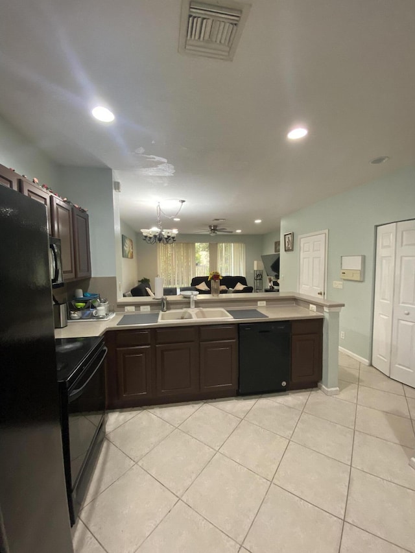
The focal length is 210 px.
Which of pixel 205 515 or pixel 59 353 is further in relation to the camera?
pixel 59 353

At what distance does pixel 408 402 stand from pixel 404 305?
1069 mm

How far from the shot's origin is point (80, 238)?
91.9 inches

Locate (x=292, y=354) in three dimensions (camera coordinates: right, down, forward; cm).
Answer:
(96, 88, 243)

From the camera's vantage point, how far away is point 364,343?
3154 millimetres

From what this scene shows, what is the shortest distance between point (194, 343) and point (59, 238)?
1620mm

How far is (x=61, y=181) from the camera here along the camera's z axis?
250 centimetres

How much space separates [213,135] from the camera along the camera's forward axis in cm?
192

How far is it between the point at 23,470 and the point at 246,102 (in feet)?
7.21

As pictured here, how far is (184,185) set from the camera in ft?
10.3

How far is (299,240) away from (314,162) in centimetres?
245

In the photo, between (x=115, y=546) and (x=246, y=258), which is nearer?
(x=115, y=546)

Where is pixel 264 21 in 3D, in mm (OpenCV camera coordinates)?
(268, -1193, 1004)

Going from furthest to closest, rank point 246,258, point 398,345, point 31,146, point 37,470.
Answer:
point 246,258
point 398,345
point 31,146
point 37,470

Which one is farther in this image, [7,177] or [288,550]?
[7,177]

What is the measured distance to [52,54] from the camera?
3.78 ft

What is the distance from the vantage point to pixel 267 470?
154cm

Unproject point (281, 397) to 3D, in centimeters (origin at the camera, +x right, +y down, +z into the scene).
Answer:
(83, 136, 242)

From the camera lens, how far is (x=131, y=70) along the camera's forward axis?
4.10ft

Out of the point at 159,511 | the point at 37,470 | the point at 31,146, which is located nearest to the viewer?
the point at 37,470

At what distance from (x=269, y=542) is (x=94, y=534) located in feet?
3.11

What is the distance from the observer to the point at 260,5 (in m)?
0.94

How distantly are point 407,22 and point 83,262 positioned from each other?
9.48ft
